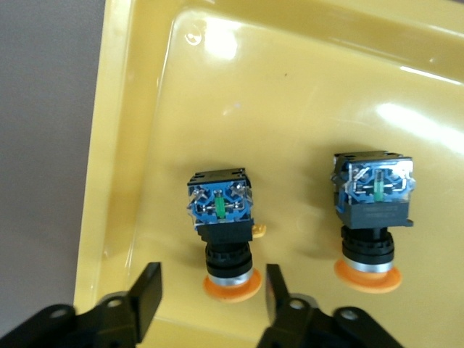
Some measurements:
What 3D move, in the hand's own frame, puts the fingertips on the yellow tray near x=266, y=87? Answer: Right 31 mm, up 111 mm and forward 19 mm
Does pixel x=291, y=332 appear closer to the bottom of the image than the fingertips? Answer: Yes
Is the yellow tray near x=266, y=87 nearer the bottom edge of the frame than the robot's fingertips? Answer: No
